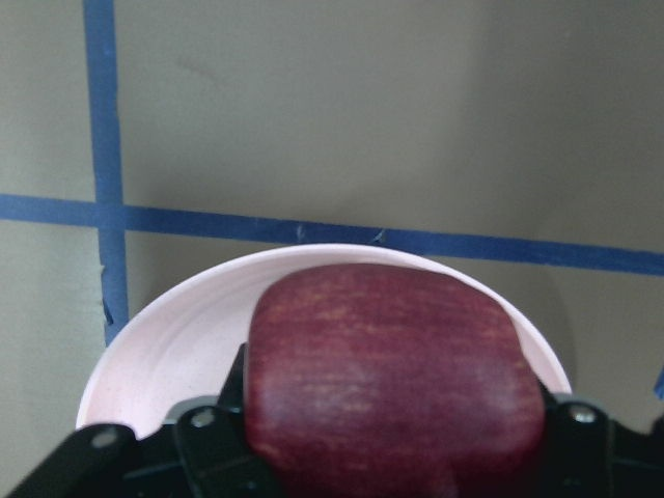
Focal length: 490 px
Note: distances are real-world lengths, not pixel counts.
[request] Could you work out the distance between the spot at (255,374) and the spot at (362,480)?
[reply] 3.3 cm.
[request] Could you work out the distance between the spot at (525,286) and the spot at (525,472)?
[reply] 12.6 cm.
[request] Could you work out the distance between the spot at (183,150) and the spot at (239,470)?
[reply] 12.1 cm.
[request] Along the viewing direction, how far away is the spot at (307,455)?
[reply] 8.6 cm.
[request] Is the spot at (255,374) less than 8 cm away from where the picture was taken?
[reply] No.
